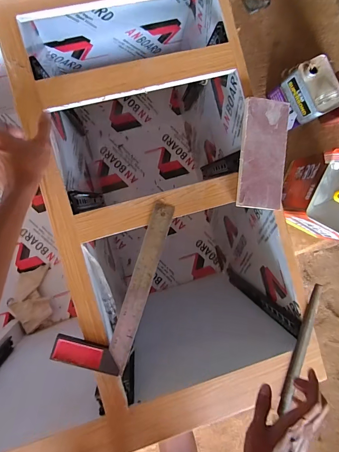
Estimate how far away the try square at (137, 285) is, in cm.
51.9
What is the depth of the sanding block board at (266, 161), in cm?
54.1
